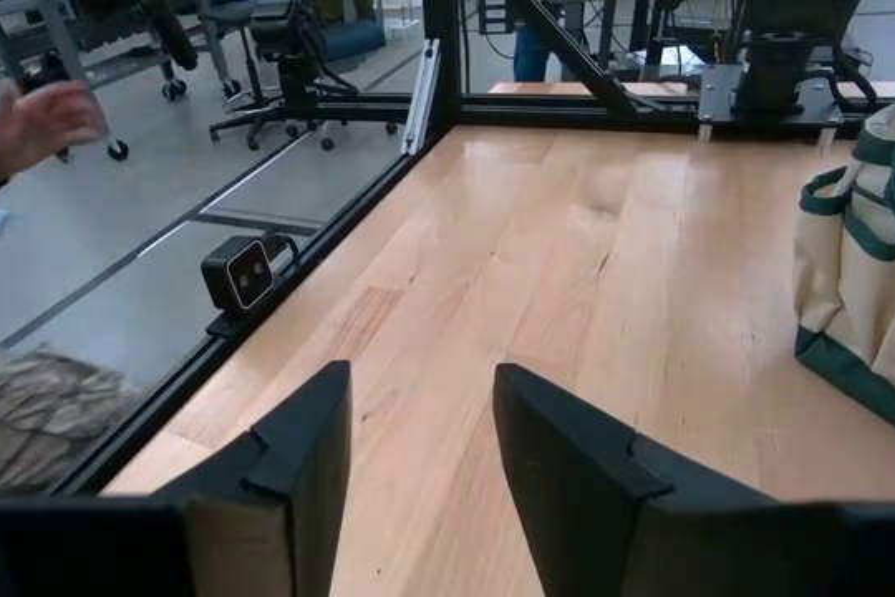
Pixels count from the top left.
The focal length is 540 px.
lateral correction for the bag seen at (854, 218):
Right.
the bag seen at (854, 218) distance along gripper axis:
18 cm.
